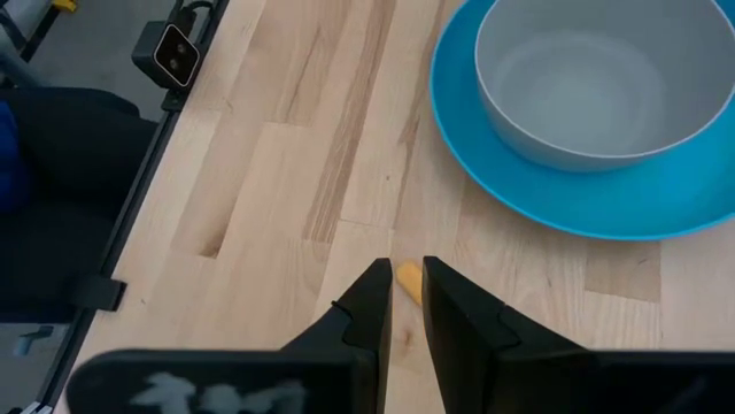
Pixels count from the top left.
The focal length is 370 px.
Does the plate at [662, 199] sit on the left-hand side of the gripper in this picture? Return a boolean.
false
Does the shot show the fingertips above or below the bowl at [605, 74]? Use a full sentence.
In the shot, the fingertips are below the bowl at [605, 74].
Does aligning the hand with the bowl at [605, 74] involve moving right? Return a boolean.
true
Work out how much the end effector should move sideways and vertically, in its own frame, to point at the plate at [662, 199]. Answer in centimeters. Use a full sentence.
It's 19.3 centimeters right and 2.8 centimeters down in the gripper's frame.
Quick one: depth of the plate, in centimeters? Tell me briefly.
Approximately 25.6 centimeters.
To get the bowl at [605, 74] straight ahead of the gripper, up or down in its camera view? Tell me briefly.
Up in the wrist-cam view.
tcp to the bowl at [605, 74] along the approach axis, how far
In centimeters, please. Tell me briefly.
Looks like 22.0 centimeters.
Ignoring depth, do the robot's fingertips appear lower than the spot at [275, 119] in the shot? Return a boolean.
True.
